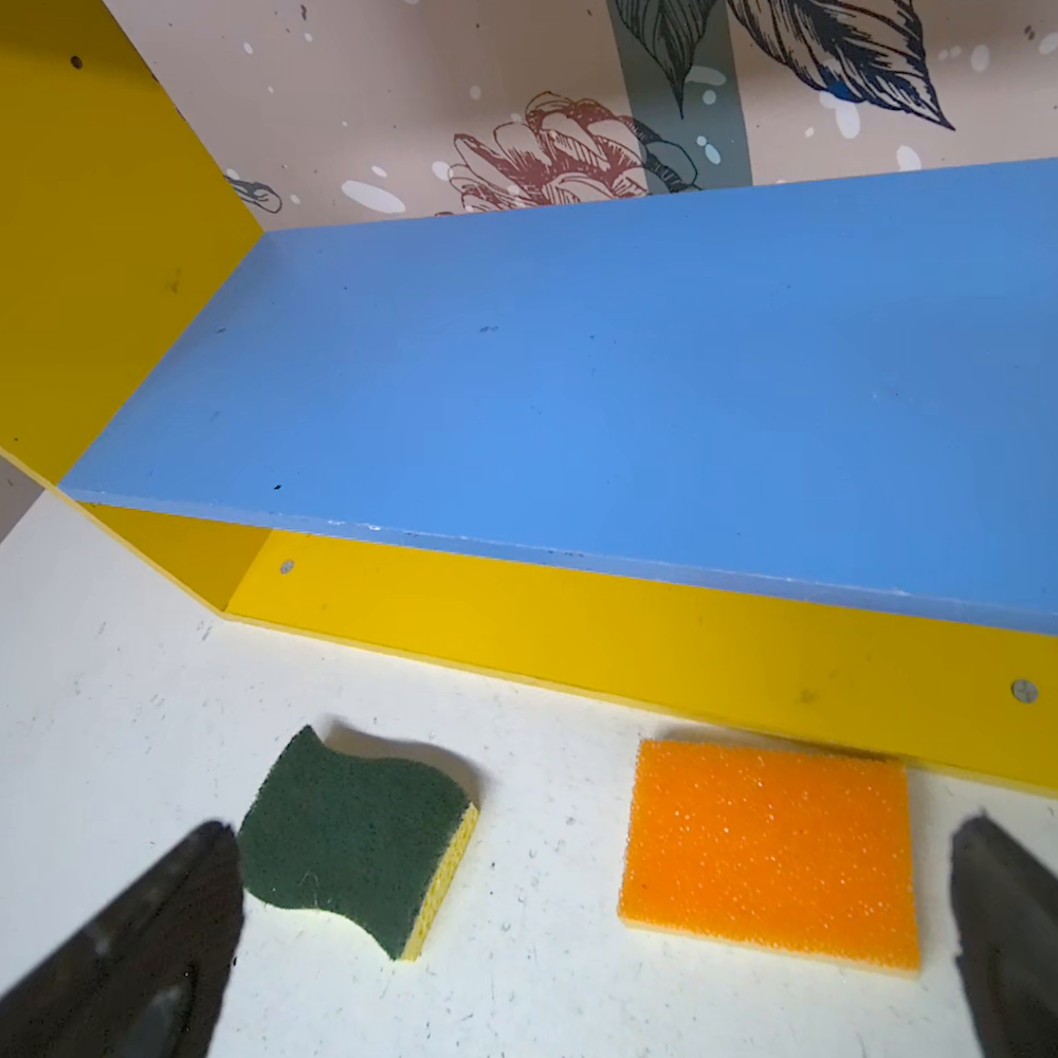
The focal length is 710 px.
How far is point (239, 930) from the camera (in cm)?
9.6
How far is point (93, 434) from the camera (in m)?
0.390
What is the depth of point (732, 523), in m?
0.241
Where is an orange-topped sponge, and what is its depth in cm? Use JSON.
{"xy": [773, 854], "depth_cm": 28.9}
